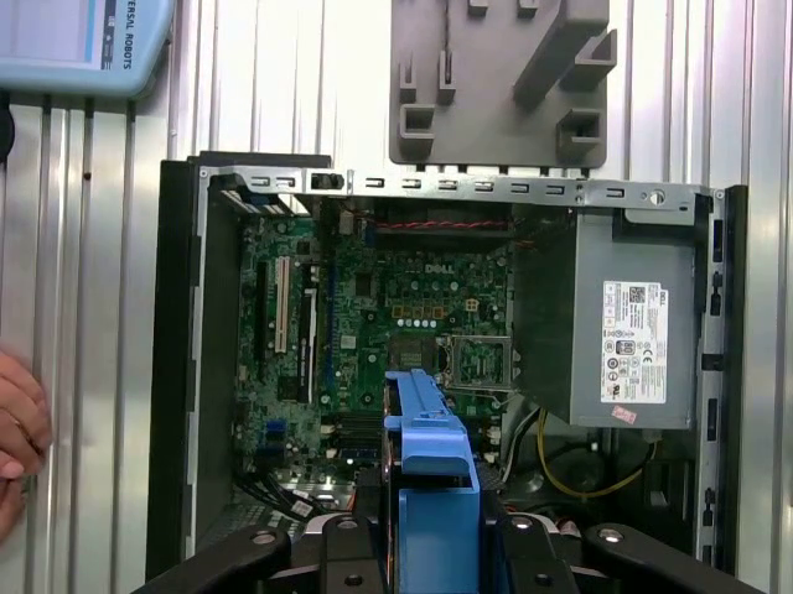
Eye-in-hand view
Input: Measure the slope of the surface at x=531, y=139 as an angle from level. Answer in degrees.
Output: 2
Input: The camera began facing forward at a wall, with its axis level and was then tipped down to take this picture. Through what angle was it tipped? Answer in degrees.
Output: 88
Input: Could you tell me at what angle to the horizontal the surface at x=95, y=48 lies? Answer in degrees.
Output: 5
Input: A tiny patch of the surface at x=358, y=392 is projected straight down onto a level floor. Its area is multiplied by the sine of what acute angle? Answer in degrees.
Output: 88
